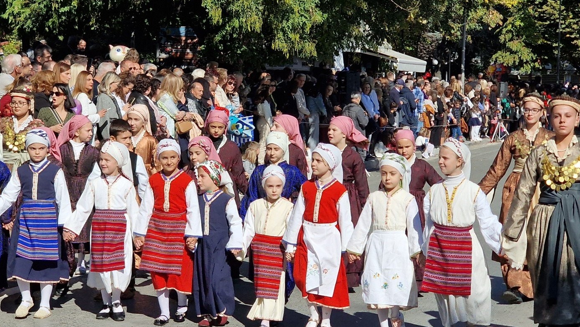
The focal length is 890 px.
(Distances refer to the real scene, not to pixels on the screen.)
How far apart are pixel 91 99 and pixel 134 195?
3.79m

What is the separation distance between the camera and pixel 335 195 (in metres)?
7.30

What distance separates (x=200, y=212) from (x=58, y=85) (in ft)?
12.1

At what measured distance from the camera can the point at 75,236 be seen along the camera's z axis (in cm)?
786

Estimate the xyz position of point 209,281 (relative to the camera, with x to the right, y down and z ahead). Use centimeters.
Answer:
(-68, 99, 753)

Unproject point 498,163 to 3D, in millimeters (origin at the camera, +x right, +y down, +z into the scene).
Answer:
(2030, -5, 8783)

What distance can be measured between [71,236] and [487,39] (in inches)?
1644

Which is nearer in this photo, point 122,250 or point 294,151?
point 122,250

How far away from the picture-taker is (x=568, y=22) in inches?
1753

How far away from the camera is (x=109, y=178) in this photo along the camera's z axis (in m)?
7.88

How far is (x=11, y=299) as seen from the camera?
8.36m

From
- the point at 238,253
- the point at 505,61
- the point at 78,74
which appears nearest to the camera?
the point at 238,253

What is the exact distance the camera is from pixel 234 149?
9539 millimetres

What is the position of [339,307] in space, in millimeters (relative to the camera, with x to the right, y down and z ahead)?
(391, 1141, 7101)

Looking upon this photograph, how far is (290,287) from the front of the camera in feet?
26.1

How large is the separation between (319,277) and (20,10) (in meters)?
14.6

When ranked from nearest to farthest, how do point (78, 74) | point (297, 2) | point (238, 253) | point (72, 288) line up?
point (238, 253)
point (72, 288)
point (78, 74)
point (297, 2)

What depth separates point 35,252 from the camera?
25.3ft

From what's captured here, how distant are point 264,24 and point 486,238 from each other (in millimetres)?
10833

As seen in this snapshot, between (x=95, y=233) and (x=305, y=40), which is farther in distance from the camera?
(x=305, y=40)

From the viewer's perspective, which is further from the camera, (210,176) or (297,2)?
(297,2)

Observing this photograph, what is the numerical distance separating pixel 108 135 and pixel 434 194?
16.3 ft

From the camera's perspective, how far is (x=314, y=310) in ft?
23.8
